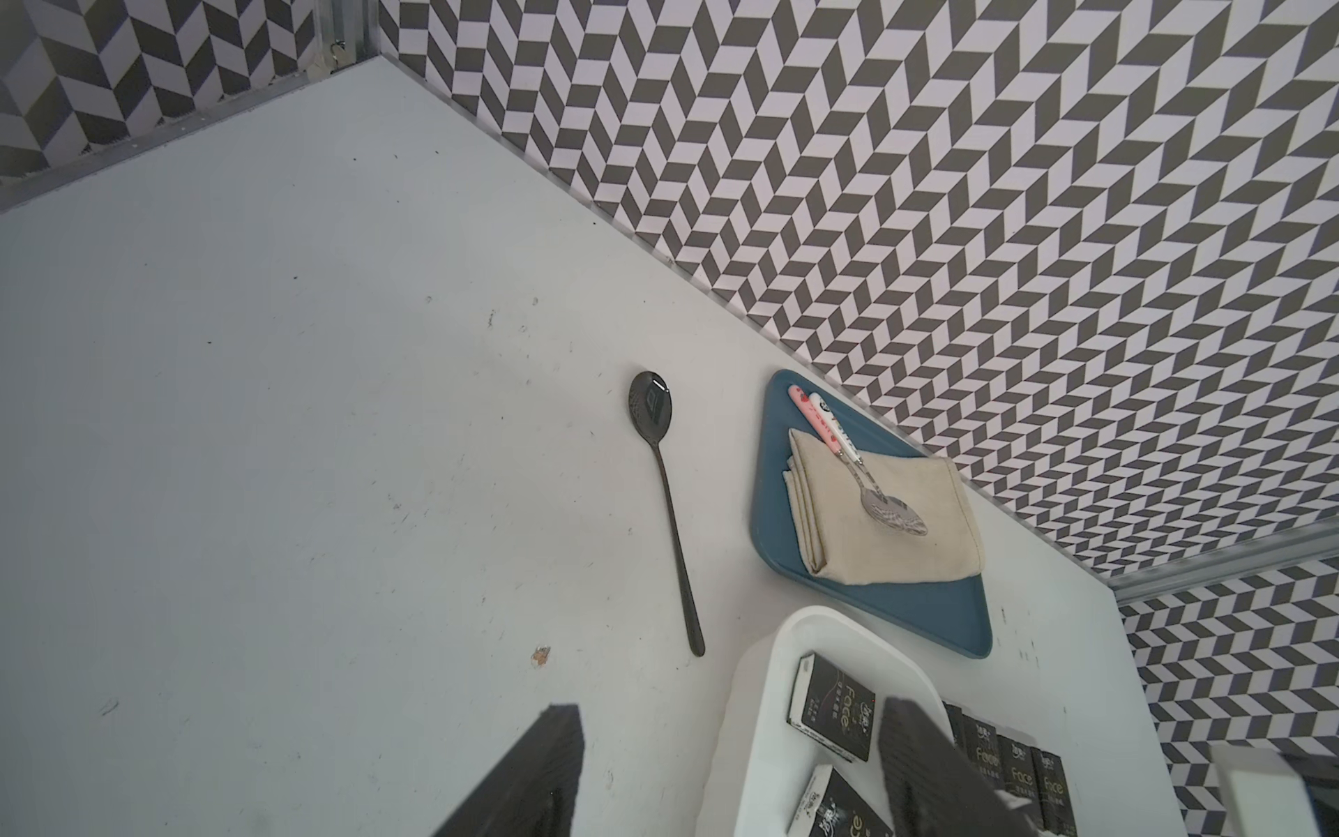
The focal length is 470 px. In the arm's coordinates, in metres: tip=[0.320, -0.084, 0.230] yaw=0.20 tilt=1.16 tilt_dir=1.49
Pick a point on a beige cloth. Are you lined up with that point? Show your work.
Beige cloth: at (853, 550)
Spot straight below the gripper: (479, 756)
Offset right in the picture: about 0.279 m
Offset up in the picture: about 0.156 m
Picture right, in the arm's axes = (cos(yaw), sin(yaw)) = (cos(0.20), sin(0.20)) = (0.980, 0.199)
Picture up, in the arm's axes = (-sin(yaw), cos(yaw)) = (-0.199, 0.980)
Move = offset right * picture right + offset up * picture up = 0.279 * (0.980, 0.199) + 0.156 * (-0.199, 0.980) = (0.242, 0.208) m
Target = tip + move = (0.320, -0.084) + (0.242, 0.208) = (0.562, 0.124) m
Distance to move = sqrt(0.242^2 + 0.208^2) = 0.319 m
Lined up (within 0.02 m)? 0.319 >= 0.02, so no
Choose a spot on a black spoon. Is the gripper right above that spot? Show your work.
Black spoon: at (648, 396)
Spot straight below the gripper: (479, 756)
Offset right in the picture: about 0.071 m
Offset up in the picture: about 0.242 m
Picture right, in the arm's axes = (cos(yaw), sin(yaw)) = (cos(0.20), sin(0.20)) = (0.980, 0.199)
Picture up, in the arm's axes = (-sin(yaw), cos(yaw)) = (-0.199, 0.980)
Move = offset right * picture right + offset up * picture up = 0.071 * (0.980, 0.199) + 0.242 * (-0.199, 0.980) = (0.021, 0.251) m
Target = tip + move = (0.320, -0.084) + (0.021, 0.251) = (0.341, 0.167) m
Distance to move = sqrt(0.021^2 + 0.251^2) = 0.252 m
Lined up (within 0.02 m)? 0.252 >= 0.02, so no
